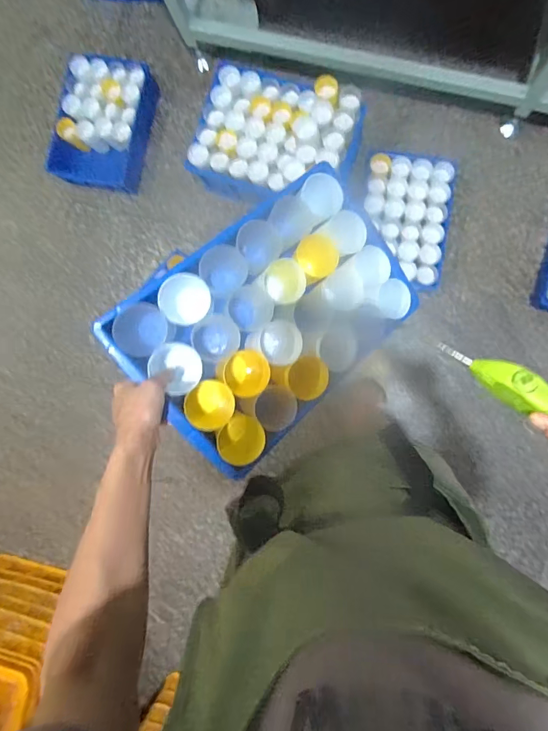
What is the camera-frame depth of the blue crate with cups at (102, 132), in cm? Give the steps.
Opposite edges: (119, 58), (90, 187)
True size parallel to the image plane ≈ 43.8 cm
Size in the image = √((119 - 90)² + (187 - 58)²) = 132 px
Focal length ≈ 400 px
Distance from the camera = focal length · true size / size in the image = 400 · 43.8 / 132 = 132.7 cm
